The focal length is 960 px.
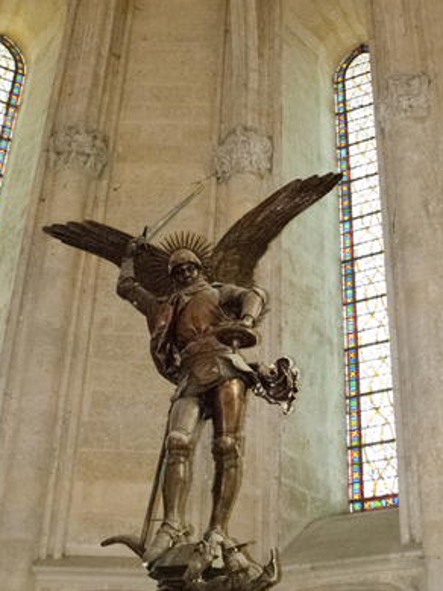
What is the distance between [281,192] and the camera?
6623 mm

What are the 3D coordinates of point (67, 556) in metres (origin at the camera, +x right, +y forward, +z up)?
(-1.57, 10.17, -2.67)

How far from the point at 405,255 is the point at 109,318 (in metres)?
3.65

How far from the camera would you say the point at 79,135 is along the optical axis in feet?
41.2

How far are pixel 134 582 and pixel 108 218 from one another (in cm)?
463

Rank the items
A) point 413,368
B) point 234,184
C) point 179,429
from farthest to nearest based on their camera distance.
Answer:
point 234,184 → point 413,368 → point 179,429

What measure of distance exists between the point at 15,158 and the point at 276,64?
12.8ft

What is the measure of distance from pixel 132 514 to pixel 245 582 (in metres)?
5.53

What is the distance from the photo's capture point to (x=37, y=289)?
11475 millimetres

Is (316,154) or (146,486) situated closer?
(146,486)

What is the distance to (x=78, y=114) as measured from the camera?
12756 mm

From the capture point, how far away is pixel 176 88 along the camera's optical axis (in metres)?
13.5

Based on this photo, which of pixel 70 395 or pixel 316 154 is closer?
pixel 70 395

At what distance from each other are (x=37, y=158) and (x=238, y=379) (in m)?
7.71

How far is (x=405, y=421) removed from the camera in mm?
9885

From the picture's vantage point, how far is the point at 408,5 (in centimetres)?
1227

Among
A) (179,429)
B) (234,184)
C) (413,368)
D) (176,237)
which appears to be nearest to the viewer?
(179,429)

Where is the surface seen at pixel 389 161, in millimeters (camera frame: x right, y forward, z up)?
(2023, 11371, 1608)

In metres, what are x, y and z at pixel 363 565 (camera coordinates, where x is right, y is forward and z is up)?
(1.38, 9.46, -2.62)

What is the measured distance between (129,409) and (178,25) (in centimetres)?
618

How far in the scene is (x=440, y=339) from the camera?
9.83 metres

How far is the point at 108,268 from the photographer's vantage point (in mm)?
11847

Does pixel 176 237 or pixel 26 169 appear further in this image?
pixel 26 169
